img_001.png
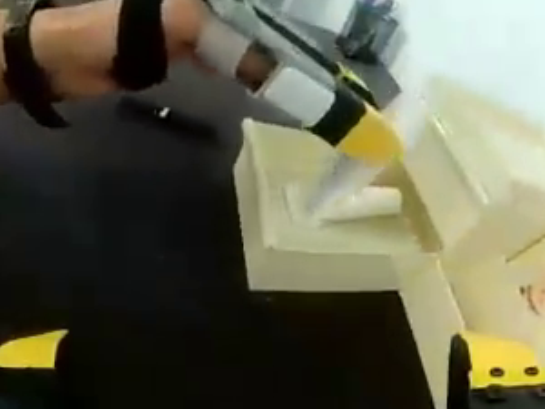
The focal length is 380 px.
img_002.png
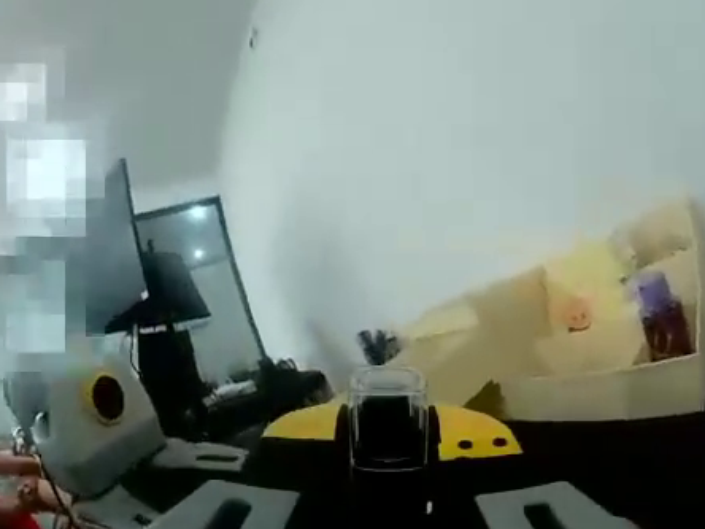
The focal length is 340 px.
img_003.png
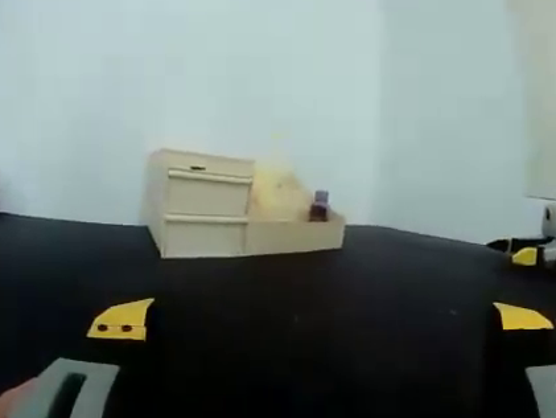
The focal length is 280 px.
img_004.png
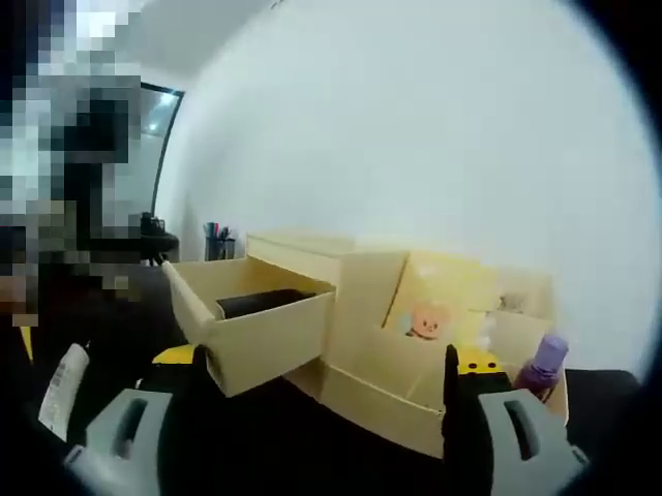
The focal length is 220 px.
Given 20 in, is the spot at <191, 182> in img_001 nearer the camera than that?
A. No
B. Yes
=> B
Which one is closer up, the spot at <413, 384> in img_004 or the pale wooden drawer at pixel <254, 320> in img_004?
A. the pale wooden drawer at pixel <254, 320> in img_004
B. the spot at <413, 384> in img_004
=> A
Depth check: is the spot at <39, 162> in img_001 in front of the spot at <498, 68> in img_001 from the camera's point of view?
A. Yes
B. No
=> A
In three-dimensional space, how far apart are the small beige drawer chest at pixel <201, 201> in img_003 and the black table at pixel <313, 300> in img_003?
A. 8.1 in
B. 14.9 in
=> A
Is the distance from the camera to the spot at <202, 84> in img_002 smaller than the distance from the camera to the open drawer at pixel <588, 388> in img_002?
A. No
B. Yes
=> A
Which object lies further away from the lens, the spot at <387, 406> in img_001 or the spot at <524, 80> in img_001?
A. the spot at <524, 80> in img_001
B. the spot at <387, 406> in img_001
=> A
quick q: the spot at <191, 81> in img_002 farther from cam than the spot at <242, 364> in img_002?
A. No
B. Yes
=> A
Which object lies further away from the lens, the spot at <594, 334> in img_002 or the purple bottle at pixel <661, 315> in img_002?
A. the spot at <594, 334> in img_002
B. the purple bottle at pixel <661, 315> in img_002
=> A
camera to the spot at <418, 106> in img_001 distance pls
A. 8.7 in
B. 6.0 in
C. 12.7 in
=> C
